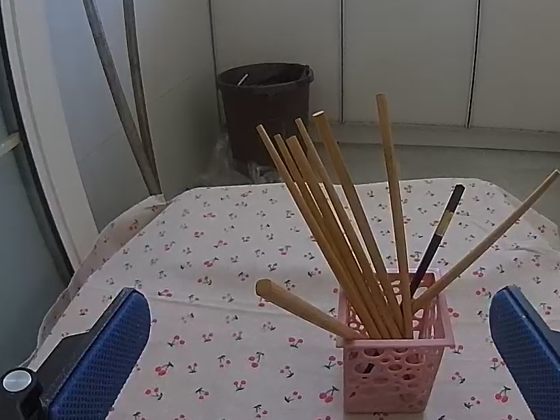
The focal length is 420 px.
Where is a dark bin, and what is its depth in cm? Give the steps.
Position in the image: (271, 95)
Opposite edges: (227, 122), (309, 106)
Apparent size = sqrt((309 - 227)^2 + (122 - 106)^2) = 84 px
Physical size: about 21.7 cm
Depth = focal length * physical size / apparent size = 420 * 21.7 / 84 = 108.5 cm
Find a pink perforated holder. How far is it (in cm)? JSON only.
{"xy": [388, 375], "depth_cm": 26.9}
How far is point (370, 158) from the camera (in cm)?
127.9
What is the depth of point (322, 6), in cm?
114.3
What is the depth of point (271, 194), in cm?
59.9
